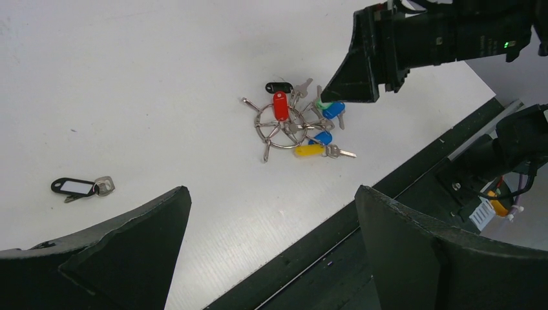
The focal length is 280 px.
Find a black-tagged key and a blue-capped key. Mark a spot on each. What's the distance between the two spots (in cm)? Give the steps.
Black-tagged key: at (274, 86), depth ≈ 47.6 cm
Blue-capped key: at (324, 137), depth ≈ 45.6 cm
Offset across the image ≈ 11.9 cm
Depth offset = 47.6 - 45.6 = 2.0 cm
Straight-line distance = √(offset across the image² + depth offset²) = √(11.9² + 2.0²) = 12.1 cm
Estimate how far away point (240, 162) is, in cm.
40.2
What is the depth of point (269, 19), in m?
0.55
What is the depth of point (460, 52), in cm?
28.5
